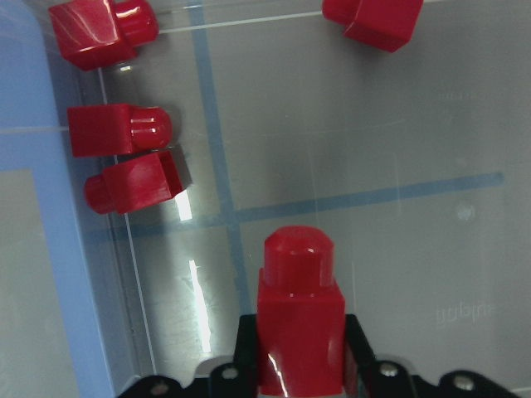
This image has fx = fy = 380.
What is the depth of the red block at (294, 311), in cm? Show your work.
Actual size ≈ 3.1 cm
Opposite edges: (257, 311), (343, 311)
Apparent size = 343 - 257 = 86 px
Distance from the camera = focal length × actual size / apparent size = 380 × 3.1 / 86 = 13.7 cm
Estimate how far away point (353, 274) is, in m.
0.296
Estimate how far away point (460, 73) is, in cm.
27.4
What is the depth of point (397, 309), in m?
0.301
